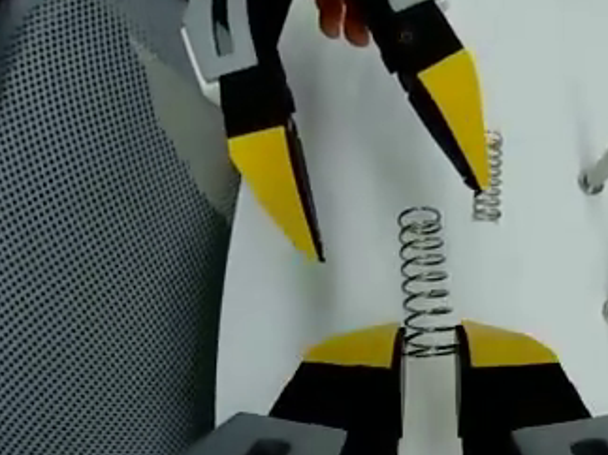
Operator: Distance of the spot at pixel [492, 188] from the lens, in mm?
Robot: It's about 208 millimeters away.
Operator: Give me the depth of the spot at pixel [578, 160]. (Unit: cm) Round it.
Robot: 20 centimeters or so.
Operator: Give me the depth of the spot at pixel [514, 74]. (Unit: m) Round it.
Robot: 0.23 meters or so.
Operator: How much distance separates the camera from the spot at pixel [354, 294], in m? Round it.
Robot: 0.21 meters, roughly.
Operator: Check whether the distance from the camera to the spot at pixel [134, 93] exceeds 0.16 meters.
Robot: Yes
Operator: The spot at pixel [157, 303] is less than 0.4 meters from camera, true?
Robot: Yes
